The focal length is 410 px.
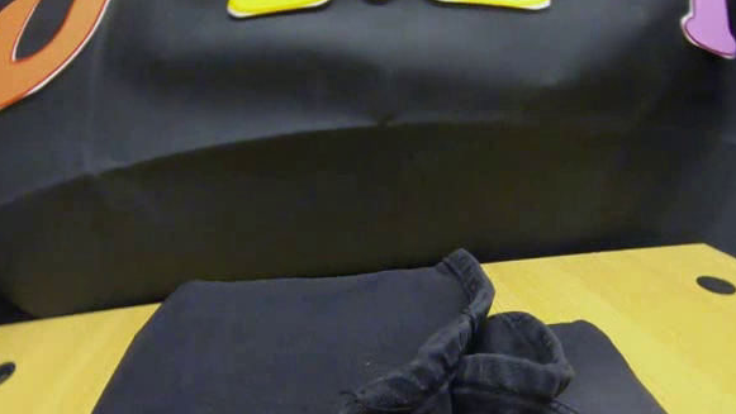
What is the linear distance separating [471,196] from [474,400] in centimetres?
32.6

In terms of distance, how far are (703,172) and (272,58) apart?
56.9 cm

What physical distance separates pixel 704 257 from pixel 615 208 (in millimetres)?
166

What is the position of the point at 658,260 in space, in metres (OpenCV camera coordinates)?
(0.359, 0.056, 0.410)

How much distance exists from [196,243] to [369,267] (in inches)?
7.58

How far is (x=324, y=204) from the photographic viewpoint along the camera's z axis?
0.408 metres

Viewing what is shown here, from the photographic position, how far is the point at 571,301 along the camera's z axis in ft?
1.093

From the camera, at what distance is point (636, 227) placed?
44.1 centimetres

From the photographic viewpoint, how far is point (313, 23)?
1.243 ft

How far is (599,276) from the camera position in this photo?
1.246ft

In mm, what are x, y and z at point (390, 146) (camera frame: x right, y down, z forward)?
(20, -69, 399)

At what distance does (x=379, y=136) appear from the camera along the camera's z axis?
39.6 cm

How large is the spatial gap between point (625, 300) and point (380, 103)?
1.062 feet

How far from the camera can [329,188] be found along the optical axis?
1.328ft

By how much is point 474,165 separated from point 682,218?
0.326 metres

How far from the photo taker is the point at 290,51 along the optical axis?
0.384 metres

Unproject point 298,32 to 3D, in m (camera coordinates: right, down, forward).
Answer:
(-0.079, -0.208, 0.381)

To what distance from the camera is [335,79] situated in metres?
0.386
